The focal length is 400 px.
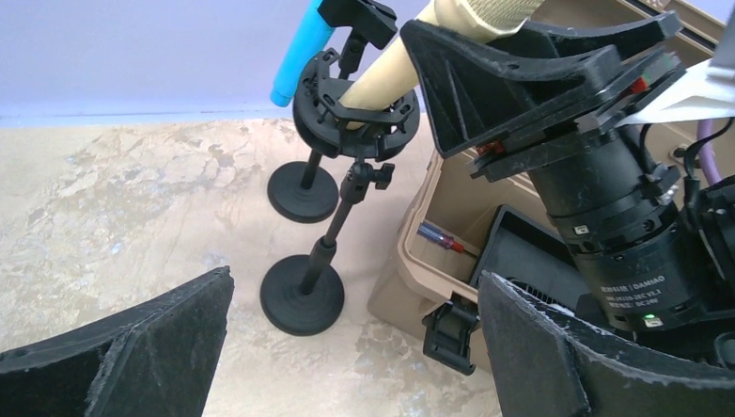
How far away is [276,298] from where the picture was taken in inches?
20.16

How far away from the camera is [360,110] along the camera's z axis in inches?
12.60

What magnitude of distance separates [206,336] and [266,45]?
1.922 feet

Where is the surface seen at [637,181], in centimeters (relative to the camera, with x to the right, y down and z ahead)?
(12.7, -1.3, 18.5)

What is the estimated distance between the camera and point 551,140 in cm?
18.3

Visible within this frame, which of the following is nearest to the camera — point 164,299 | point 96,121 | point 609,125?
point 164,299

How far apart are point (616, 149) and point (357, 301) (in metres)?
0.431

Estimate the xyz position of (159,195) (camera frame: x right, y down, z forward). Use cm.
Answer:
(-28.3, -1.8, 55.5)

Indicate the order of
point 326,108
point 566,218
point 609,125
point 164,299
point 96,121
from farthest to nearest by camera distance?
1. point 96,121
2. point 326,108
3. point 566,218
4. point 609,125
5. point 164,299

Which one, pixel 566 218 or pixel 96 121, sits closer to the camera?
pixel 566 218

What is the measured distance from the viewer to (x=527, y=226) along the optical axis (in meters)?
0.583

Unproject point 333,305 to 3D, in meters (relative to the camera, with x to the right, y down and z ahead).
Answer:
(-0.045, 0.128, 0.534)

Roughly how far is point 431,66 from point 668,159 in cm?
45.2

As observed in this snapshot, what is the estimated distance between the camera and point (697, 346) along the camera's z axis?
0.198m

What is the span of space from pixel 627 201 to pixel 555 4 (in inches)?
13.86

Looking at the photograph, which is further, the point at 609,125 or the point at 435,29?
the point at 435,29

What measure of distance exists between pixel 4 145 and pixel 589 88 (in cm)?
66.5

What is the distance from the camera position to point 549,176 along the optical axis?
0.659 ft

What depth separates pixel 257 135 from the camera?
2.210 ft

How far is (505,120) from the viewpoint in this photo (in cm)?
19.9

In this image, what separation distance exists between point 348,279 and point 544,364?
0.498 metres

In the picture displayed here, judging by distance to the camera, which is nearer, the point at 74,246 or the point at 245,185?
the point at 74,246

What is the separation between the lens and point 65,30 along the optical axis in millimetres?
503
